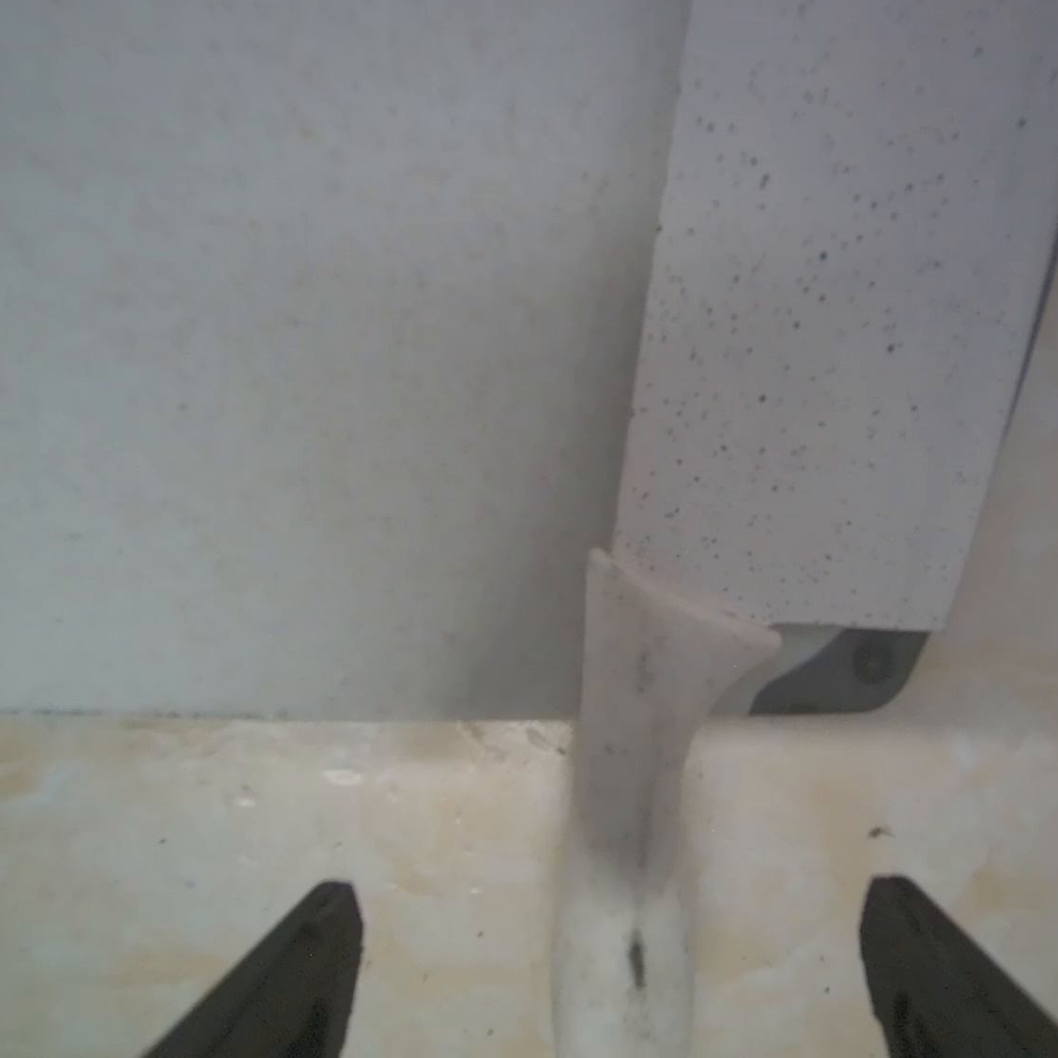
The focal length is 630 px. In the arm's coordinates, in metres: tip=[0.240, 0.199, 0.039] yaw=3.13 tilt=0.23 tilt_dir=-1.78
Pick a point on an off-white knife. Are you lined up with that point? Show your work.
Off-white knife: at (840, 271)
Where the gripper would land: (609, 775)
Offset right in the picture ≈ 0.036 m
Offset up in the picture ≈ 0.082 m
Picture right, in the arm's axes = (cos(yaw), sin(yaw)) = (cos(3.13), sin(3.13)) = (-1.000, 0.012)
Picture up, in the arm's axes = (-sin(yaw), cos(yaw)) = (-0.012, -1.000)
Move = offset right · picture right + offset up · picture up = 0.036 · (-1.000, 0.012) + 0.082 · (-0.012, -1.000) = (-0.037, -0.082) m
New position = tip + move = (0.240, 0.199) + (-0.037, -0.082) = (0.203, 0.117) m
Distance to move = √((-0.037)² + (-0.082)²) = 0.090 m
Lined up (within 0.02 m)? 0.090 ≥ 0.02, so no
